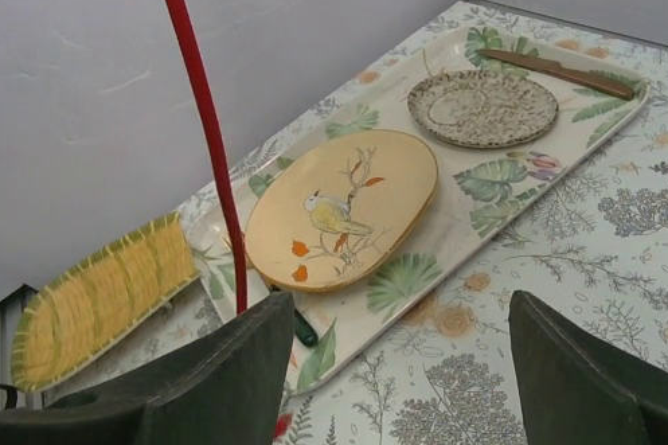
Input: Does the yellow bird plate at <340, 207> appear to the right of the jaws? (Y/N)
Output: N
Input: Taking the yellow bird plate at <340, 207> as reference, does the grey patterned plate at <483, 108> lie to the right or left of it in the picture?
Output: right
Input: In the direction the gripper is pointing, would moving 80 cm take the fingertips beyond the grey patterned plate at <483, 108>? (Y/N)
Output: Y
